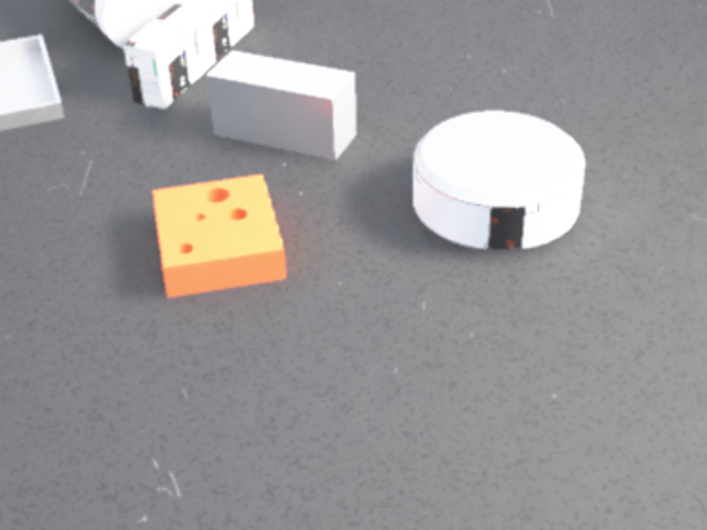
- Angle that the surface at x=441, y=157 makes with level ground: 0 degrees
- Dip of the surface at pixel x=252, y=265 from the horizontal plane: 90 degrees
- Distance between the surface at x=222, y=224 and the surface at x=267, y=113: 10.0 cm
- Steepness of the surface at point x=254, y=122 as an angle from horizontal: 90 degrees
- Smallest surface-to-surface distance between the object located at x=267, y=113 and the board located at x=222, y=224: 5.0 cm
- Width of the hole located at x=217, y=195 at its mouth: 1.3 cm
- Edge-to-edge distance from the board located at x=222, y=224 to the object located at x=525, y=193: 7.4 cm
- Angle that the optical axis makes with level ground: 39 degrees
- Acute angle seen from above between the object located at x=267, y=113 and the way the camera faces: 66 degrees
